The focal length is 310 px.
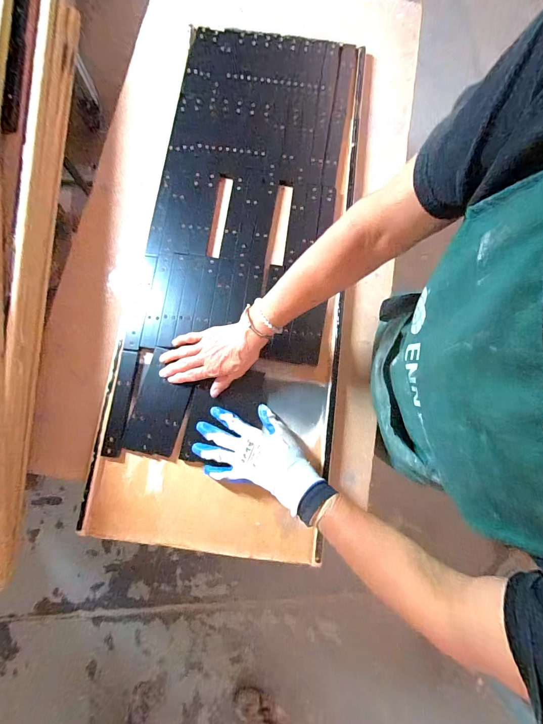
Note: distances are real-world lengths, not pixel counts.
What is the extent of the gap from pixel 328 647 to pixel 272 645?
26.2cm

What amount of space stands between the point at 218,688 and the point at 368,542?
1.38m

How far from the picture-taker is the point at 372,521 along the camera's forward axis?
0.40 metres

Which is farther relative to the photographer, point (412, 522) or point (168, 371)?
point (412, 522)

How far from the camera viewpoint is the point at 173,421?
558 mm

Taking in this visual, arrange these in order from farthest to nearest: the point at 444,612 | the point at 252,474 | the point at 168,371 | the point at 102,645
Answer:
the point at 102,645
the point at 168,371
the point at 252,474
the point at 444,612

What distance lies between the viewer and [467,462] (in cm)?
23.8

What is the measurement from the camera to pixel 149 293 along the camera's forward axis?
607mm

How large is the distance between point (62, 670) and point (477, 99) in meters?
1.90

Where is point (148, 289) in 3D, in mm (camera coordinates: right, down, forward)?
(-237, -139, 608)

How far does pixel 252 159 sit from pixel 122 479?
683 mm

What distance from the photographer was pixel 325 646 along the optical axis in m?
1.34

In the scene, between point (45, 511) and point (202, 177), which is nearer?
point (202, 177)

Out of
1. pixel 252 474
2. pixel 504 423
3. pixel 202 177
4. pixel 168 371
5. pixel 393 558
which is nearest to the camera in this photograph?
pixel 504 423

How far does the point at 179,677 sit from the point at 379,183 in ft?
6.03

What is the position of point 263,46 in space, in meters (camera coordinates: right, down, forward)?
(-0.018, -0.728, 0.726)

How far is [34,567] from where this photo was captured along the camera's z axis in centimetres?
130.5

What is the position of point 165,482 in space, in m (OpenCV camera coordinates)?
(-0.183, 0.209, 0.544)

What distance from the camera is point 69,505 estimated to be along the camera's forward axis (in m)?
1.32

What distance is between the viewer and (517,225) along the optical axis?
195mm

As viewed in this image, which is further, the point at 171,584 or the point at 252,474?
the point at 171,584

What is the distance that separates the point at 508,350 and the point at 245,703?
1671 mm

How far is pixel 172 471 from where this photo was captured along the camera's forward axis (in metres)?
0.55
